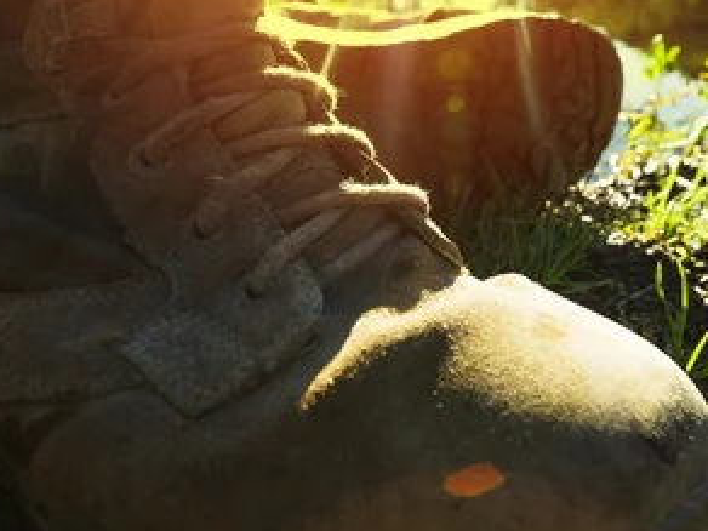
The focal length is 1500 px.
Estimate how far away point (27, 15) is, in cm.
43.6
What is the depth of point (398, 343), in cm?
39.7
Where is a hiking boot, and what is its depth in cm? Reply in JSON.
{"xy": [469, 95], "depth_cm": 64.6}
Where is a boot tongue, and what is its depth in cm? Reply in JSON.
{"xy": [212, 8], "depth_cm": 44.0}
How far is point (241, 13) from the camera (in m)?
0.446
